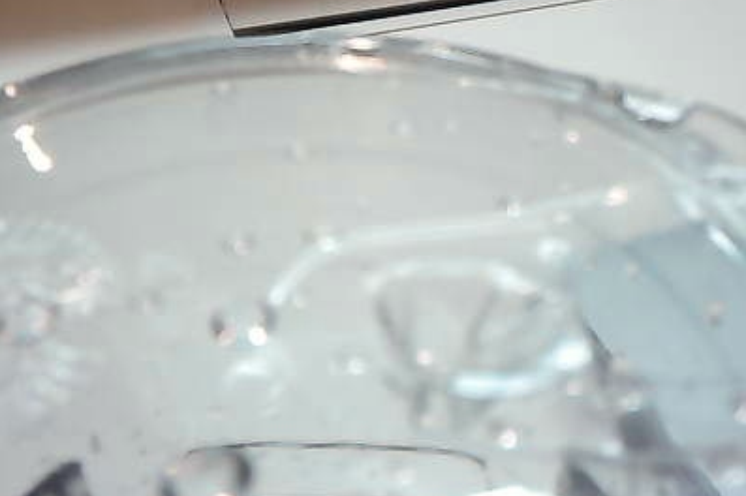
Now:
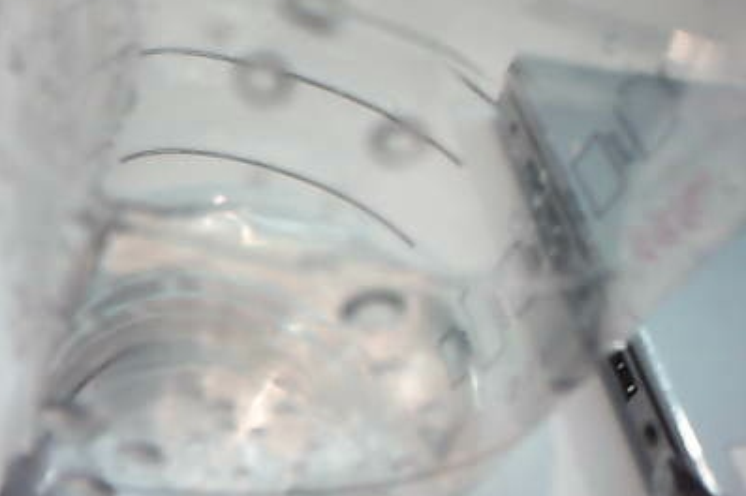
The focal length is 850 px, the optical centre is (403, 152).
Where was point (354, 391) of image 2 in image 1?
out of view
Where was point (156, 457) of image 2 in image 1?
out of view
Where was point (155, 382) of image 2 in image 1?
out of view
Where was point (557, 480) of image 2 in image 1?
out of view
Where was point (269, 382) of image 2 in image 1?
out of view
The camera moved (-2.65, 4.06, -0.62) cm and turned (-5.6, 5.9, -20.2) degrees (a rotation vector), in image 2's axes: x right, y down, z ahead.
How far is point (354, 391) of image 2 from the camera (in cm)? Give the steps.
In image 1: out of view, so can't triangulate
Depth ≈ 17.9 cm
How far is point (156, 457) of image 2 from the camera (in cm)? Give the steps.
In image 1: out of view, so can't triangulate
Depth ≈ 15.5 cm
